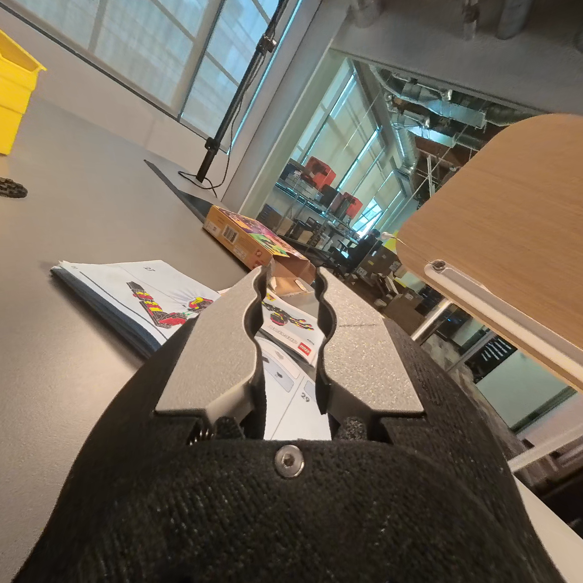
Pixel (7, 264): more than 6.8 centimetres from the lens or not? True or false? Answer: True.
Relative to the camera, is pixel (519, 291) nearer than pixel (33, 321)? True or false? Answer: False.
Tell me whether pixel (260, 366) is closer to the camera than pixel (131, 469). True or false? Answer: False.
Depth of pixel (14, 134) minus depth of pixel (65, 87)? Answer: -169.2 centimetres.
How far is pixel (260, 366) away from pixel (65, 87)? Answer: 308.4 centimetres.
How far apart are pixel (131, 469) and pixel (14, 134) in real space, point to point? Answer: 39.6 centimetres.
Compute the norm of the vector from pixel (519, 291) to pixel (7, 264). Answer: 41.7 centimetres.
